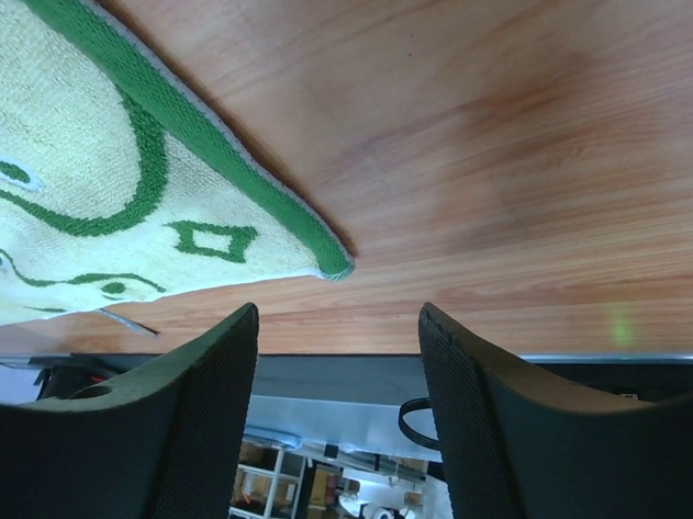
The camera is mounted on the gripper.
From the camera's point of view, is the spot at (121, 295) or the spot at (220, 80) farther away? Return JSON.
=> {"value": "spot at (121, 295)"}
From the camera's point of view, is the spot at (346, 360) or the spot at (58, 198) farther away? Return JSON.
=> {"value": "spot at (346, 360)"}
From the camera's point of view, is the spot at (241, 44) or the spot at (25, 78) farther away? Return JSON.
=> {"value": "spot at (25, 78)"}
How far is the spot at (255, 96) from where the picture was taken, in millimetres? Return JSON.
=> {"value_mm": 104}
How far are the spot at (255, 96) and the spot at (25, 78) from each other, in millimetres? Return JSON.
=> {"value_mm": 65}
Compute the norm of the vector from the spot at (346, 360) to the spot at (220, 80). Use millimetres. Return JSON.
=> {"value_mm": 225}
